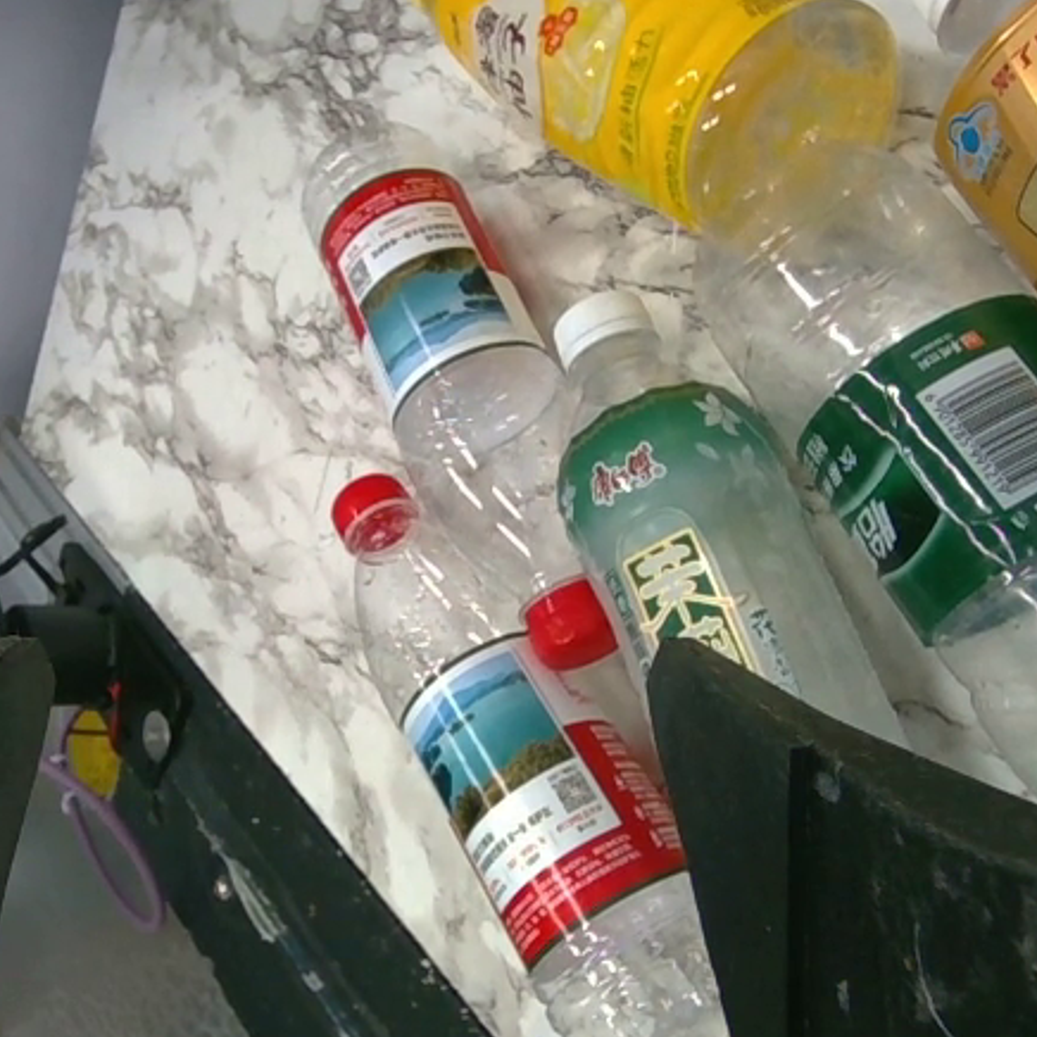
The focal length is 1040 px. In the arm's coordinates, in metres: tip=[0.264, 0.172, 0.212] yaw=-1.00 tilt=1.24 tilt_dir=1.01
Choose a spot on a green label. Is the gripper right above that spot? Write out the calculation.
Green label: pixel (973, 448)
Spot straight below the gripper: (882, 664)
Gap right in the picture ≈ 0.037 m
Gap up in the picture ≈ 0.043 m
Picture right, in the arm's axes = (cos(yaw), sin(yaw)) = (cos(-1.00), sin(-1.00)) = (0.540, -0.841)
Picture up, in the arm's axes = (-sin(yaw), cos(yaw)) = (0.841, 0.540)
Move = gap right * picture right + gap up * picture up = 0.037 * (0.540, -0.841) + 0.043 * (0.841, 0.540) = (0.056, -0.008) m
Target = tip + move = (0.264, 0.172) + (0.056, -0.008) = (0.320, 0.164) m
Distance to move = sqrt(0.056^2 + (-0.008)^2) = 0.057 m
Lined up (within 0.02 m)? 0.057 >= 0.02, so no
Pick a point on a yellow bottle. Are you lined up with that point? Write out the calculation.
Yellow bottle: pixel (681, 67)
Spot straight below the gripper: (882, 664)
Gap right in the picture ≈ -0.020 m
Gap up in the picture ≈ 0.153 m
Picture right, in the arm's axes = (cos(yaw), sin(yaw)) = (cos(-1.00), sin(-1.00)) = (0.540, -0.841)
Picture up, in the arm's axes = (-sin(yaw), cos(yaw)) = (0.841, 0.540)
Move = gap right * picture right + gap up * picture up = -0.020 * (0.540, -0.841) + 0.153 * (0.841, 0.540) = (0.118, 0.099) m
Target = tip + move = (0.264, 0.172) + (0.118, 0.099) = (0.382, 0.271) m
Distance to move = sqrt(0.118^2 + 0.099^2) = 0.154 m
Lined up (within 0.02 m)? 0.154 >= 0.02, so no
